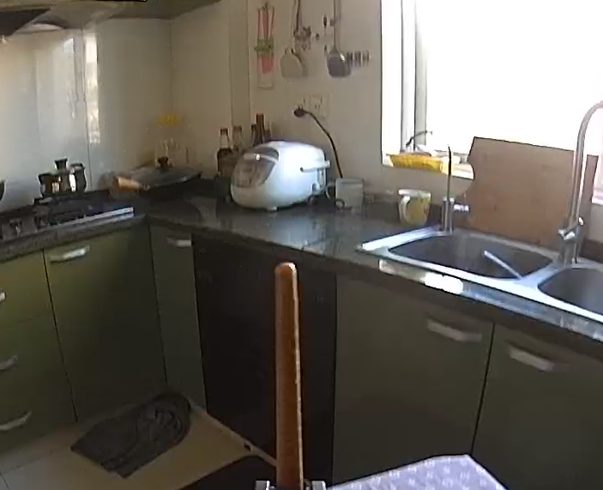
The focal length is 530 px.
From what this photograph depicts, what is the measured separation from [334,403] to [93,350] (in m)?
0.93

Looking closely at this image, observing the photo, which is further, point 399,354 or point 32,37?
point 32,37

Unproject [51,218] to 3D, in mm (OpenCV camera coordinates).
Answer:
(-861, -127, 1707)

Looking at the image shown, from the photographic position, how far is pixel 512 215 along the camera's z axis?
4.474 feet

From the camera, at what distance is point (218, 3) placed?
81.39 inches

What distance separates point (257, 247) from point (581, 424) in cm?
89.1

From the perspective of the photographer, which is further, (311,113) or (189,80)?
(189,80)

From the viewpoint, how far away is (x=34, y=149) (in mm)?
1956

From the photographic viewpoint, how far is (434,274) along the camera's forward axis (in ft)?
3.49

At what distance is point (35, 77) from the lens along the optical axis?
190.9 centimetres

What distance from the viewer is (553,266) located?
45.02 inches

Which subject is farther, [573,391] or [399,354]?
[399,354]

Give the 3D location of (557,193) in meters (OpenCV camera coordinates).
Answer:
(0.668, -0.165, 1.280)

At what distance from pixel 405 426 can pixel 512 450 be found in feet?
0.91

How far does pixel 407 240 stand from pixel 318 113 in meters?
0.77

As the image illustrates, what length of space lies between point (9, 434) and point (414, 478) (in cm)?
153.3

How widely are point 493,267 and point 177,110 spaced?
1.67m

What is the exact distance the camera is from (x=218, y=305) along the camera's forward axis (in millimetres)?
1583

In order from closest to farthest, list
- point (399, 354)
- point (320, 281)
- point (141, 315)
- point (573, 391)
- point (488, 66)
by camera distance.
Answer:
point (573, 391)
point (399, 354)
point (320, 281)
point (488, 66)
point (141, 315)

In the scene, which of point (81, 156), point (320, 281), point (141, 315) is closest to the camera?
point (320, 281)

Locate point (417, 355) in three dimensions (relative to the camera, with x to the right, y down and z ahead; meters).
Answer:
(0.242, 0.224, 1.062)

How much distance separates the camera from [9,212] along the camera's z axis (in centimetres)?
184.4

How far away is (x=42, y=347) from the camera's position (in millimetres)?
1585
